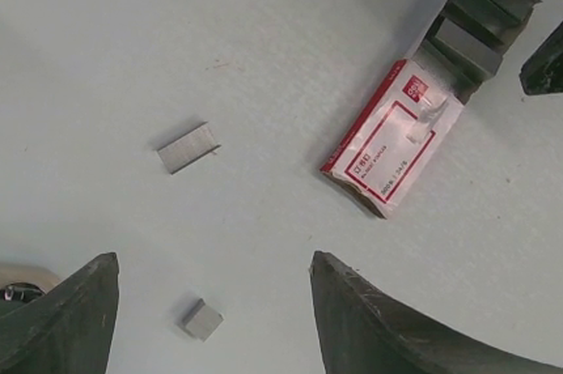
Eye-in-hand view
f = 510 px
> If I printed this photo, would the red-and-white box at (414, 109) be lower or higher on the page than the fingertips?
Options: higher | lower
higher
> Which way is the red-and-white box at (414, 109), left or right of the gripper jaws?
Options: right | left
right
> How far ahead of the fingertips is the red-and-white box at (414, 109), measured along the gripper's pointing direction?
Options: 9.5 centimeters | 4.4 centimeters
9.5 centimeters
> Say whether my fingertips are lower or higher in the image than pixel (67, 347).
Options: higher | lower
higher
